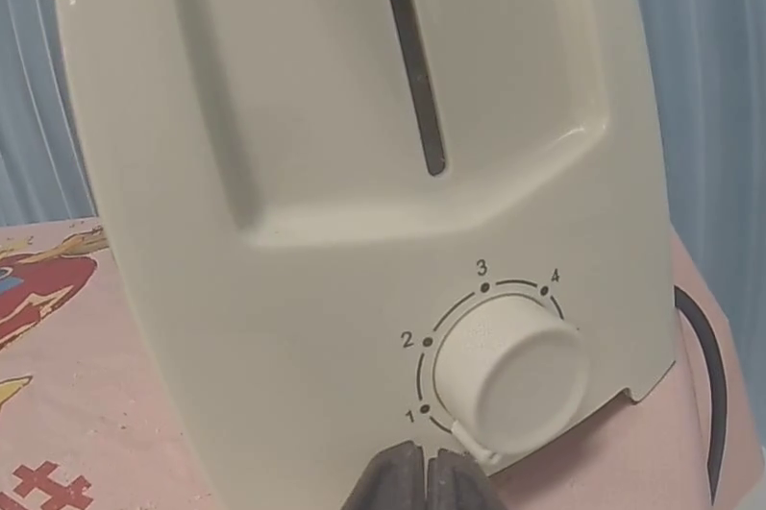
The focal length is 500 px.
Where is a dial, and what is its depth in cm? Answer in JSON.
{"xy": [510, 370], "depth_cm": 8.9}
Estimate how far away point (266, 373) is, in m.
0.08
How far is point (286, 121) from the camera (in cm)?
8.1
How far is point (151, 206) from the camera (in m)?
0.07
